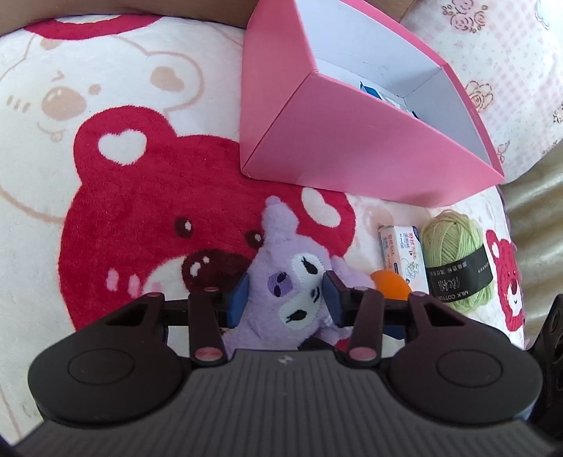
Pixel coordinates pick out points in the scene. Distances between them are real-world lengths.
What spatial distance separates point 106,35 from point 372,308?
324 millimetres

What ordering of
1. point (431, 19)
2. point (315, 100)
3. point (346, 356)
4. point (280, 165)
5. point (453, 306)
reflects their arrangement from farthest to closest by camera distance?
1. point (431, 19)
2. point (453, 306)
3. point (280, 165)
4. point (315, 100)
5. point (346, 356)

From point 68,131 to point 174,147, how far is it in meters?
0.093

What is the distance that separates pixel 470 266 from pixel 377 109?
0.644 feet

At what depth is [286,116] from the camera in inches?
5.30

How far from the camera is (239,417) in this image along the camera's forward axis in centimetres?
4.0

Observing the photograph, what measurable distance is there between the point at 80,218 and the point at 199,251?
86 millimetres

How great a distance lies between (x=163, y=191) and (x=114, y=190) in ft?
0.117

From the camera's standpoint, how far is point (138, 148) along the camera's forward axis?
0.552 feet

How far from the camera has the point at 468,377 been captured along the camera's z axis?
0.042 metres

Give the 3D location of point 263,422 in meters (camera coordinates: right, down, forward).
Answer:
(-0.004, 0.040, 0.039)

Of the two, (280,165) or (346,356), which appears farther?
(280,165)

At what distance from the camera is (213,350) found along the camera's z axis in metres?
0.061

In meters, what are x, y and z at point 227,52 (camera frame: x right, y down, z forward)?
(-0.061, -0.176, 0.239)

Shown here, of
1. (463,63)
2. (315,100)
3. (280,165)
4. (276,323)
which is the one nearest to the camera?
(315,100)

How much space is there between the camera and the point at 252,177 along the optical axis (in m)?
0.200

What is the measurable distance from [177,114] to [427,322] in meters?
0.215

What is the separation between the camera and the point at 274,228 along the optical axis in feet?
0.530

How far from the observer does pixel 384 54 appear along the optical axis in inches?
11.49

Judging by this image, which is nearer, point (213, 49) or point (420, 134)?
point (420, 134)

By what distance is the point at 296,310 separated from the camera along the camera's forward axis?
5.73 inches

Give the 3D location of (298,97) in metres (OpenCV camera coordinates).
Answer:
(0.007, -0.059, 0.121)

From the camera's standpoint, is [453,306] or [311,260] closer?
[311,260]
